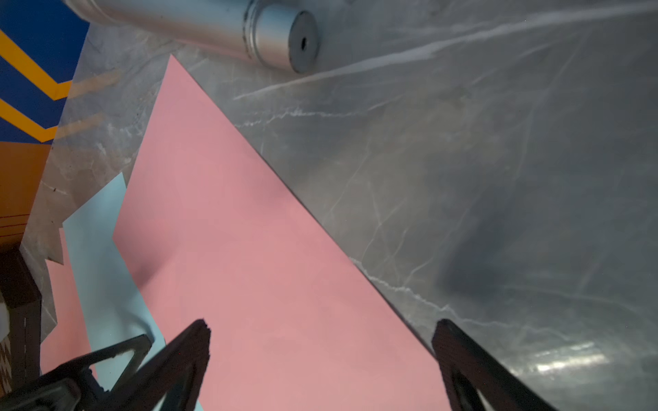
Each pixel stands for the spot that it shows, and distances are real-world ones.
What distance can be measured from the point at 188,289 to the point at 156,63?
0.607 feet

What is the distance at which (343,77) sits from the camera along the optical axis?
122mm

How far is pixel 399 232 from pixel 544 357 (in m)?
0.07

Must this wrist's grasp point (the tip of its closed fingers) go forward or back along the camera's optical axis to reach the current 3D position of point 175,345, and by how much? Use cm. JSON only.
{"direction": "back", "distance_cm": 1.7}

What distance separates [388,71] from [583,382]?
0.14m

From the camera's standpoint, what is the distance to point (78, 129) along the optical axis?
28.4 centimetres

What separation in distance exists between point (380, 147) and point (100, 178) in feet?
1.07

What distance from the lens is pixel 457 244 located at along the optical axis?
0.346 feet

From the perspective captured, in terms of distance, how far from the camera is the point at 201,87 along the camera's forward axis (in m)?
0.17

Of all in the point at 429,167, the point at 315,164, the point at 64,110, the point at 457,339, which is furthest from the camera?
the point at 64,110

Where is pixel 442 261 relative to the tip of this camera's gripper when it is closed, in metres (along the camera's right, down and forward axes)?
(0.057, -0.024, 0.014)

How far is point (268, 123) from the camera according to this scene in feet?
0.49

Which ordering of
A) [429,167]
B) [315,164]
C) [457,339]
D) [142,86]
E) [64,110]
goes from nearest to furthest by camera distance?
[457,339]
[429,167]
[315,164]
[142,86]
[64,110]

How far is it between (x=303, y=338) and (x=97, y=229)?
0.998 feet

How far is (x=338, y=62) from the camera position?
0.12 m

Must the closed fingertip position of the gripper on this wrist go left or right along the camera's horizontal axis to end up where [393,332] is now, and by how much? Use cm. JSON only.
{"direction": "right", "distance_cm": 3.8}

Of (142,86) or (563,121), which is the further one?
(142,86)

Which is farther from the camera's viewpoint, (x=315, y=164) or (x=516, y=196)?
(x=315, y=164)

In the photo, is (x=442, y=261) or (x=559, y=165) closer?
(x=559, y=165)

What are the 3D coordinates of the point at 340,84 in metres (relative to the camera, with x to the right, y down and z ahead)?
(0.010, -0.058, 0.124)

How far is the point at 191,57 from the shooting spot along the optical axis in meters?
0.17

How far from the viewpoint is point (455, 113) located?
101 millimetres

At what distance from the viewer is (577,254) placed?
0.287ft

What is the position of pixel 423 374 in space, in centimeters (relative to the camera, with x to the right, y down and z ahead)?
(5.2, 8.4, 11.8)

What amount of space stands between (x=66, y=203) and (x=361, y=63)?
440mm

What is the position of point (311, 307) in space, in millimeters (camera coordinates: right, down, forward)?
(-7, 64, 147)

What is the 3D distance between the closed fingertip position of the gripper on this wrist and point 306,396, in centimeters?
9.6
